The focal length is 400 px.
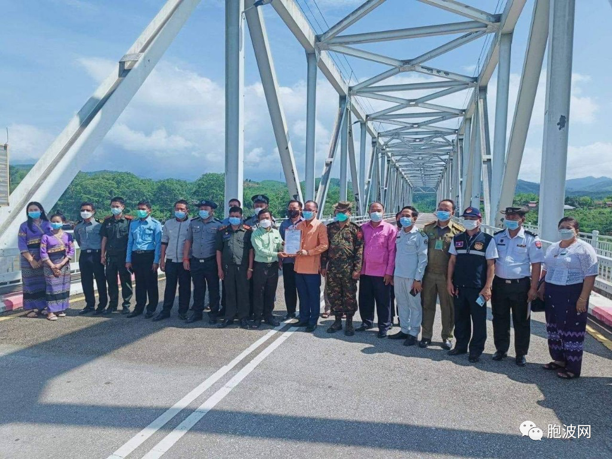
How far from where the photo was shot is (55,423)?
2.89 meters

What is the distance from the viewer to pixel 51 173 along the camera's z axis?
20.4ft

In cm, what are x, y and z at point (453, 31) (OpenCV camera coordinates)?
(506, -677, 1379)

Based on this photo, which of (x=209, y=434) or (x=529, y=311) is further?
(x=529, y=311)

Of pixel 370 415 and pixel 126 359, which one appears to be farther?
pixel 126 359

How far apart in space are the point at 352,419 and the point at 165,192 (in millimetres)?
19558

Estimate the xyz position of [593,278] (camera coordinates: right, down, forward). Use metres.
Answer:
(2.75, 0.47, 3.85)

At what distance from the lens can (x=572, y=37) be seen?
647 cm

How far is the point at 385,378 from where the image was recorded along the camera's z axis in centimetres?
381

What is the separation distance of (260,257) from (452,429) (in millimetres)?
3302

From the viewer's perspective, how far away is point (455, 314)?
4.57 meters

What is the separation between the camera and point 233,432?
9.16 feet

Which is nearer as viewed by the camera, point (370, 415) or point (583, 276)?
point (370, 415)

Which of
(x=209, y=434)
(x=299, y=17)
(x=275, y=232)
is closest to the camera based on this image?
(x=209, y=434)

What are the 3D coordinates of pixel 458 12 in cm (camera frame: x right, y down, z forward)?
(482, -687, 1279)

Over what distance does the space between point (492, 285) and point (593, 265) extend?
3.09ft

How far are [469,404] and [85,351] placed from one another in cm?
390

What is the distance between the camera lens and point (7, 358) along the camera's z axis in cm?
416

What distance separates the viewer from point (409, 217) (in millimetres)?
5000

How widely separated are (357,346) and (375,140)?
105ft

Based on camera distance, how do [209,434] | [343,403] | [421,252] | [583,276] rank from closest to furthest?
[209,434], [343,403], [583,276], [421,252]

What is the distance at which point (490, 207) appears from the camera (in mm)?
13531

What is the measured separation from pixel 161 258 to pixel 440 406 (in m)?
4.35
